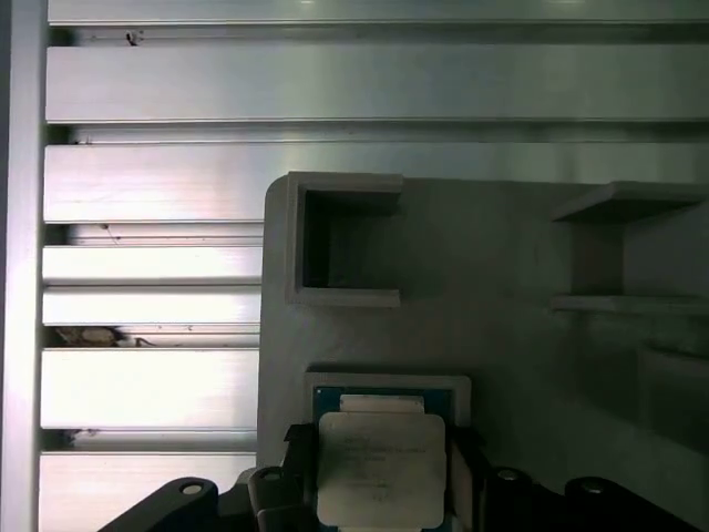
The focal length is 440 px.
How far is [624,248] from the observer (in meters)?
0.162

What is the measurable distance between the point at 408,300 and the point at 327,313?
3.0cm

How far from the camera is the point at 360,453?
0.481 ft

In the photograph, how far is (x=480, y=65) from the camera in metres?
0.172

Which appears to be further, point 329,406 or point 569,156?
point 569,156

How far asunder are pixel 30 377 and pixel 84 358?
22 millimetres

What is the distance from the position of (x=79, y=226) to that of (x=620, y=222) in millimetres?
207

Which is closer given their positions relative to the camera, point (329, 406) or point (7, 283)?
point (329, 406)

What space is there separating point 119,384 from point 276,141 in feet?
0.370

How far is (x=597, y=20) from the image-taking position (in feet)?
0.567

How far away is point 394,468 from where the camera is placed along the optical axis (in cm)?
14.6

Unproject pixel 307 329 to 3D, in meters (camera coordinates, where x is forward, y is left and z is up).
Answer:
(0.163, 0.017, -0.022)

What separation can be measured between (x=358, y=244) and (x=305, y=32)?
8.8 cm

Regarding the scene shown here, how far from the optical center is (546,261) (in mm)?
163

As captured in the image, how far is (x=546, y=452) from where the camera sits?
161 millimetres

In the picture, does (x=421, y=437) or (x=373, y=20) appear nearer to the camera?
(x=421, y=437)

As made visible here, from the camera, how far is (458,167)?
17.0 centimetres

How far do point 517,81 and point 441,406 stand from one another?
0.128m

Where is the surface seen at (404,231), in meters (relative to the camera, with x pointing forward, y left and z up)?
(0.164, -0.019, 0.015)

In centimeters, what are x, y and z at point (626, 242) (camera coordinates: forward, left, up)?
(16.0, -10.1, 1.1)

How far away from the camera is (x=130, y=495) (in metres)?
0.168
